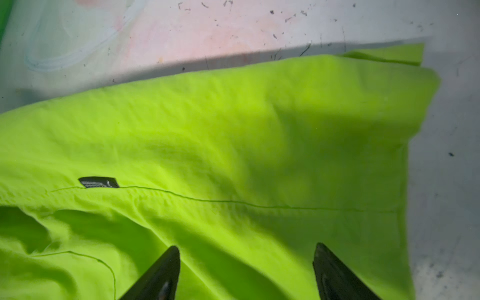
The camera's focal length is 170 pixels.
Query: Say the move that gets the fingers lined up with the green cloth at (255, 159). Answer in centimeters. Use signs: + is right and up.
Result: (1.1, 2.6)
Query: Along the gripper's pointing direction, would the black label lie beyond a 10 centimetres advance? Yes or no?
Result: no
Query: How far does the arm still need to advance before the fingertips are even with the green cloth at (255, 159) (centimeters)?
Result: 5.3
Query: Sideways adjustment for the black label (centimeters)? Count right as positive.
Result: -14.5
